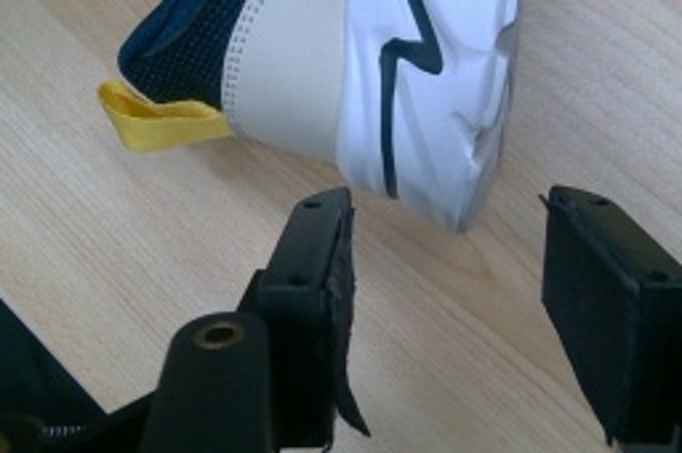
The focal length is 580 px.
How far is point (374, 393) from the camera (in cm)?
18.5
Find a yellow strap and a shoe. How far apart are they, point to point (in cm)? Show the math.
Yellow strap: pixel (155, 126), depth ≈ 15.7 cm
Shoe: pixel (329, 25), depth ≈ 12.8 cm
Gap across the image ≈ 5.4 cm
Depth gap = 15.7 - 12.8 = 2.9 cm
Distance = √(gap across the image² + depth gap²) = √(5.4² + 2.9²) = 6.1 cm
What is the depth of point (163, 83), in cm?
15.1
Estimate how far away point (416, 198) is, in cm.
13.5
